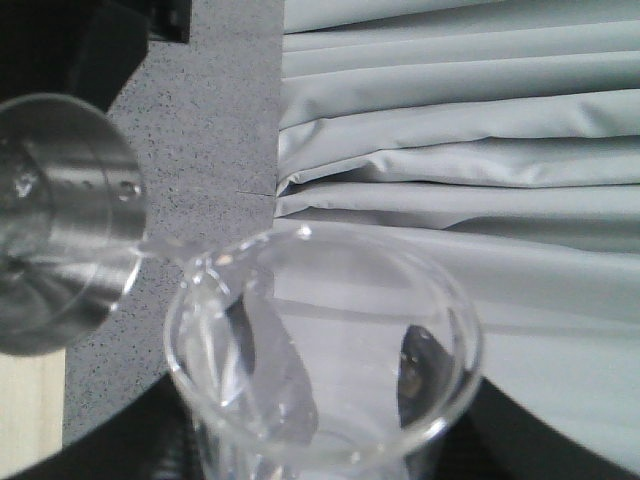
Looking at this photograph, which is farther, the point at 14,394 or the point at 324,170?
the point at 324,170

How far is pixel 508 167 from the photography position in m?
0.531

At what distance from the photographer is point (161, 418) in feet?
0.249

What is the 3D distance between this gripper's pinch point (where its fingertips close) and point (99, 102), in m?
0.084

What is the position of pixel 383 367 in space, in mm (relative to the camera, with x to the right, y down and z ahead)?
(13, 30, 108)

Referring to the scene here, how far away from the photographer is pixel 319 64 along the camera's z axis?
0.612 meters

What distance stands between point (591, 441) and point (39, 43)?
621mm

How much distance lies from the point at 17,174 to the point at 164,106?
341 mm

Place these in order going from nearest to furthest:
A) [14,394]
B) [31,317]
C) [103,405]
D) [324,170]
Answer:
[31,317]
[14,394]
[103,405]
[324,170]

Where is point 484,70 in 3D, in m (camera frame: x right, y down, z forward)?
(0.175, -0.173, 0.535)

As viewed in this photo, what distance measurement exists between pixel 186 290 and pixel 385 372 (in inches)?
1.85

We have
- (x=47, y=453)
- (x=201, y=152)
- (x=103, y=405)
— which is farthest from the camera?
(x=201, y=152)

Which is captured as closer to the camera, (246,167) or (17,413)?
(17,413)

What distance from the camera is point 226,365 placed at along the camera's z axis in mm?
102

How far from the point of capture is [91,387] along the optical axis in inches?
14.28

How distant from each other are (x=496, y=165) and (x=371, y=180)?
141 millimetres

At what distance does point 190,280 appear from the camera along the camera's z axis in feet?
0.375

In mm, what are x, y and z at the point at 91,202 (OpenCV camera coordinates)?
(-52, -6, 110)

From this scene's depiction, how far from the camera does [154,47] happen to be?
0.405 meters

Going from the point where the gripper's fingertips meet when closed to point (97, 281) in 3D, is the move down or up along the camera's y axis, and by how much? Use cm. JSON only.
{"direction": "up", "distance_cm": 2.1}

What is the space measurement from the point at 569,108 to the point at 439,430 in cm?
50.5

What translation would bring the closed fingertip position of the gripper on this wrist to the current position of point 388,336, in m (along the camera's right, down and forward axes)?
(0.016, -0.004, 0.010)

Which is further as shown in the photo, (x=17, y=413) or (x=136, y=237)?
(x=17, y=413)

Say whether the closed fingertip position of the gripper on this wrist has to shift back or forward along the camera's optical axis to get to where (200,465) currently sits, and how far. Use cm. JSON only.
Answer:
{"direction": "back", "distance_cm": 3.2}

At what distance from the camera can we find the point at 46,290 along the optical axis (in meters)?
0.102

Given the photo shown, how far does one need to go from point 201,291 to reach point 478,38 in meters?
0.517

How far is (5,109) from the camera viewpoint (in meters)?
0.091
